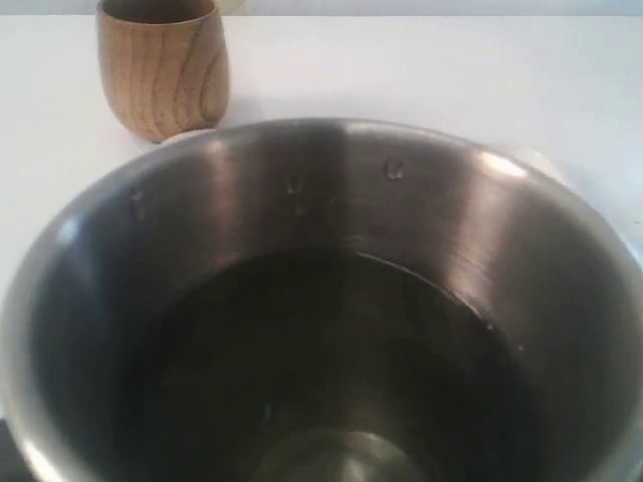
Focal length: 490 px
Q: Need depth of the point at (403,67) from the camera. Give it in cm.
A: I'd say 43.5 cm.
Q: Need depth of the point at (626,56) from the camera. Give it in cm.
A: I'd say 48.8 cm.
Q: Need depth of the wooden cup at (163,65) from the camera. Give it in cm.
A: I'd say 27.4 cm.
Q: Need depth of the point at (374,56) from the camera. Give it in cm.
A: I'd say 44.8 cm.
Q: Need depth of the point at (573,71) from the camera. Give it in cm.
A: I'd say 45.0 cm.
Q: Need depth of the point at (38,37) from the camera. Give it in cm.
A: I'd say 45.3 cm.
